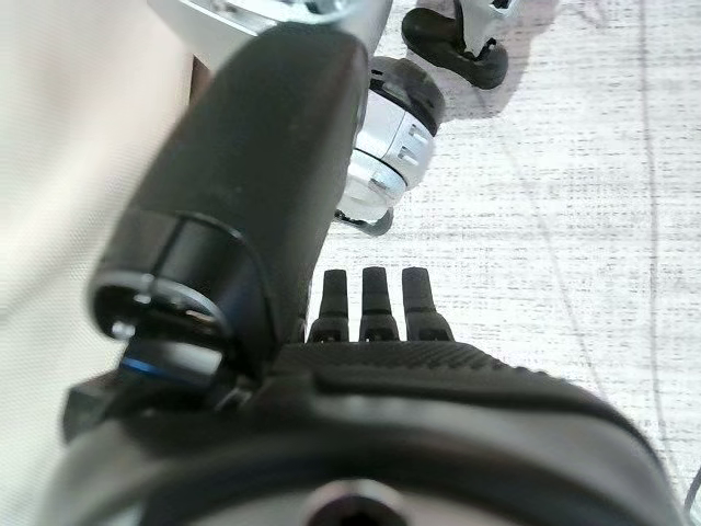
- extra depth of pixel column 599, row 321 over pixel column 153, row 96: 0.203 metres.
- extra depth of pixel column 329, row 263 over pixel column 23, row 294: 0.344 metres.
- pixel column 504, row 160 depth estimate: 0.557 metres.
